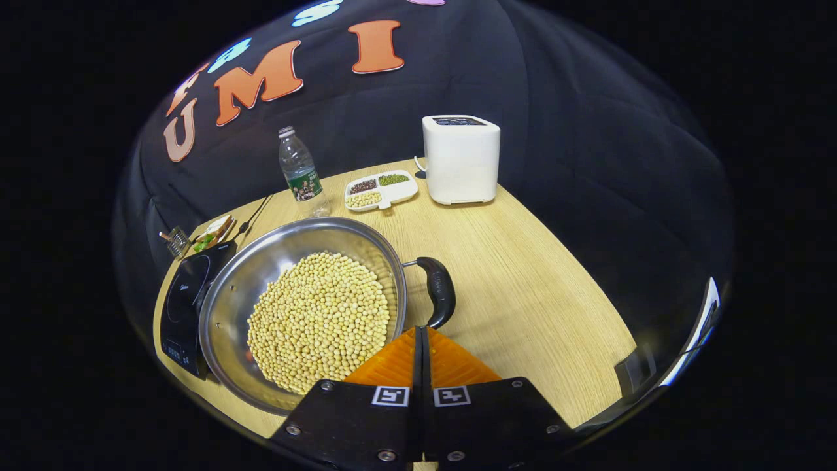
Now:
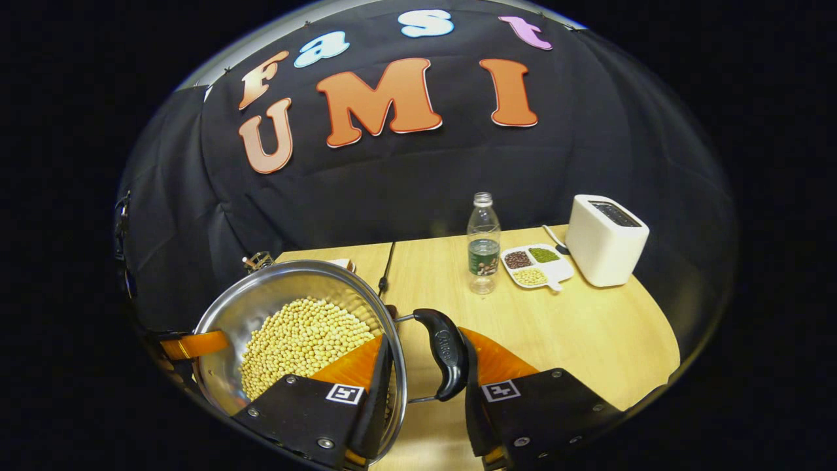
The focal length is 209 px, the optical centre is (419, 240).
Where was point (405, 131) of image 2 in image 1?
[272, 99]
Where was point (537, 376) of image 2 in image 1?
on the gripper
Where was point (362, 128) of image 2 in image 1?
[240, 105]
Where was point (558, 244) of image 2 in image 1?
[420, 170]
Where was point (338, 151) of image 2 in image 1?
[225, 128]
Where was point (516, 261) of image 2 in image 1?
[361, 188]
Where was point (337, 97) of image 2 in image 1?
[225, 87]
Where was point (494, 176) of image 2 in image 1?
[357, 118]
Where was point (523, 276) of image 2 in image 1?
[358, 200]
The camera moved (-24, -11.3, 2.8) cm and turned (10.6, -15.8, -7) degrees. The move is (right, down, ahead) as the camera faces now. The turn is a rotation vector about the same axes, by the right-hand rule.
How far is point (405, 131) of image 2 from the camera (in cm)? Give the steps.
Match in image 1: (272, 99)
Lens distortion: too large to triangulate
Depth by eye ≈ 56.7 cm
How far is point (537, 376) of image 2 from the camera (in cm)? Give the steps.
Match in image 1: it moves with the camera, so can't triangulate
Depth by eye ≈ 6.1 cm
